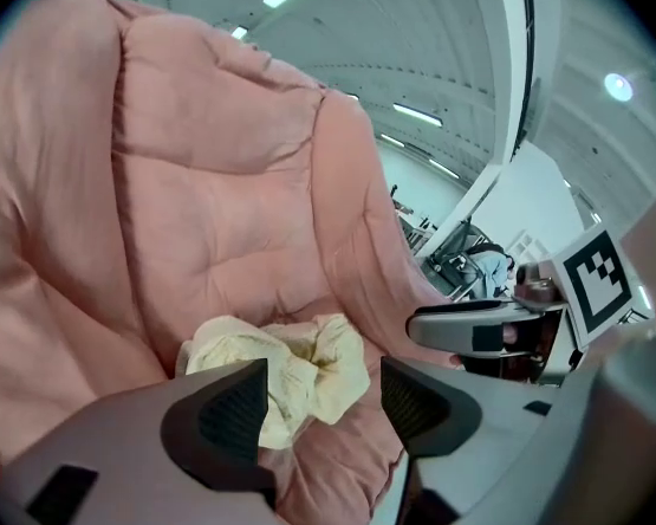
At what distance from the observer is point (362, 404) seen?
0.954ft

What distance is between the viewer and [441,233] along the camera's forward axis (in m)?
3.301

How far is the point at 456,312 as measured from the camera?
5.31 inches

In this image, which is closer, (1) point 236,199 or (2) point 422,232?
(1) point 236,199

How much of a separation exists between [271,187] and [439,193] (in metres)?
5.687

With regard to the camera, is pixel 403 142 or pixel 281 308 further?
pixel 403 142

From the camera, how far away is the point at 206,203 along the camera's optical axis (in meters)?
0.223

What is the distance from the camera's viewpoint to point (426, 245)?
3474 millimetres

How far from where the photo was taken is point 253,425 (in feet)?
0.203

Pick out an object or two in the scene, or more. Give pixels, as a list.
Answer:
- cloth (281,370)

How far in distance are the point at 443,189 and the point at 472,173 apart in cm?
93.1

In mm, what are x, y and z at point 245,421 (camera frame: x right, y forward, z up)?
(-36, 57, -69)

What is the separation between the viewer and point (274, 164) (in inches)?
11.82

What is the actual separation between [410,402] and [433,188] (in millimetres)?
5946

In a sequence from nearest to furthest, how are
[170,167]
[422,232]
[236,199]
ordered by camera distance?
1. [170,167]
2. [236,199]
3. [422,232]

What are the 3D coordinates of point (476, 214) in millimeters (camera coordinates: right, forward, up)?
(3341, 3310, 1118)

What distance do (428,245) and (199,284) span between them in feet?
13.009

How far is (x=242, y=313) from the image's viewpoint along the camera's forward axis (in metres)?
0.287
